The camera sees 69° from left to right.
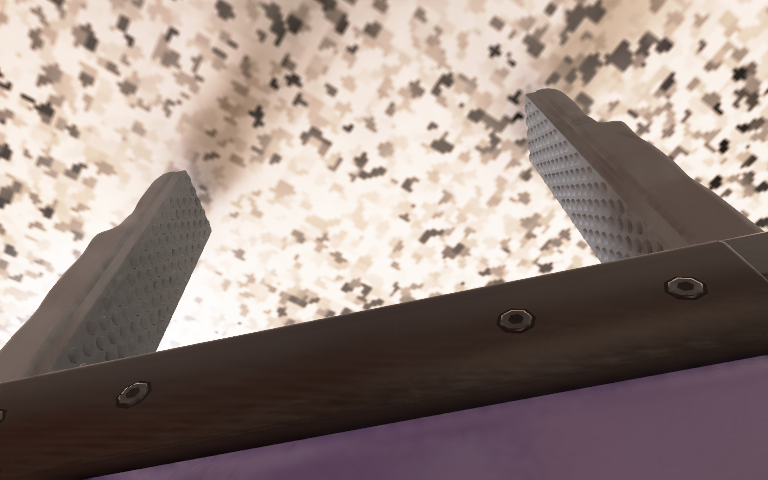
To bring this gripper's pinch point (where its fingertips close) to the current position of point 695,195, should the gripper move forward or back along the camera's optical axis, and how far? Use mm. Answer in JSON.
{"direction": "back", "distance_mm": 81}

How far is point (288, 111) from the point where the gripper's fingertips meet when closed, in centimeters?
3.0

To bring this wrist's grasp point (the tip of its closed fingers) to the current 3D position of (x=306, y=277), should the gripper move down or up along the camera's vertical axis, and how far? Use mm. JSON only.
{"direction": "down", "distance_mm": 39}

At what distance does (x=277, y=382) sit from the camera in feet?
0.226

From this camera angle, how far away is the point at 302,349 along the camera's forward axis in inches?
2.88

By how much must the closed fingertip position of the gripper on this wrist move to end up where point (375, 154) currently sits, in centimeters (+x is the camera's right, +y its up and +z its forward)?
(0.5, 0.5, 1.0)

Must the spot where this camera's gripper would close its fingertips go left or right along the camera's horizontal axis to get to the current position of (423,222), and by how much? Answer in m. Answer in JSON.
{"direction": "right", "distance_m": 0.023}

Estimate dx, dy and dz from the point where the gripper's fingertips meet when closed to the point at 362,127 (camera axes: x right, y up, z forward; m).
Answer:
(0.001, 0.014, 0.005)

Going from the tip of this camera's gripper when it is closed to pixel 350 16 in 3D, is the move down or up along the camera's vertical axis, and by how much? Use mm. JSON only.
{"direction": "up", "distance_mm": 44}

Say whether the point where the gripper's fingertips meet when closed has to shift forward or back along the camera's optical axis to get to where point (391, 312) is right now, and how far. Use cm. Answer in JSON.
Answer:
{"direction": "back", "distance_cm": 10.8}

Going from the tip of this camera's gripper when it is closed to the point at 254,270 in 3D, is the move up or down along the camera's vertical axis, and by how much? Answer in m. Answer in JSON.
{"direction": "down", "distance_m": 0.036}

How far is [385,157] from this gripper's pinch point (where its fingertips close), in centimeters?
1.4

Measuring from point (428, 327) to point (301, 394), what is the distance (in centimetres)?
1.8

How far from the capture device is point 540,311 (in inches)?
2.74

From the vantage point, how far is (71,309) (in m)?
0.117

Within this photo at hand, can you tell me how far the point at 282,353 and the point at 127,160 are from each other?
146 mm

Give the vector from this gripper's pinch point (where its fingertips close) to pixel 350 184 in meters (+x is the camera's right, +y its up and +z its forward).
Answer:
(-0.004, -0.005, 0.015)

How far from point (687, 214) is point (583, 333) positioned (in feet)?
0.157

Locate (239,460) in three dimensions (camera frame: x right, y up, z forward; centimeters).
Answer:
(-1.5, -2.3, 5.9)

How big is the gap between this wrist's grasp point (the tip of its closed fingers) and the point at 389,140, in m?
0.016
